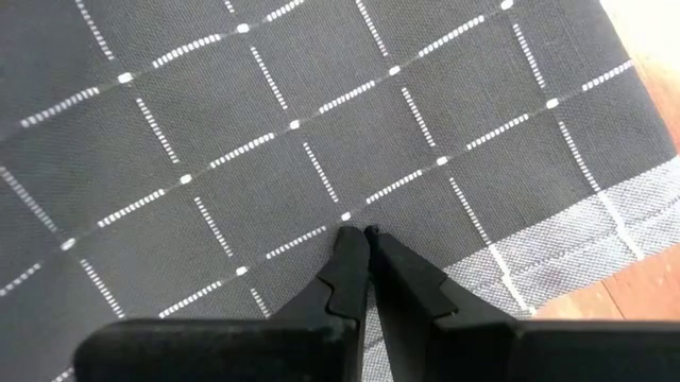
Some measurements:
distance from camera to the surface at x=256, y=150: 11 centimeters.
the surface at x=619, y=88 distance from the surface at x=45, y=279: 19 centimeters.
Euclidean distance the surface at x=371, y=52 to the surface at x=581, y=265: 10 centimeters.
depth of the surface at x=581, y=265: 11 centimeters.
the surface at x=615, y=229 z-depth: 11 centimeters.
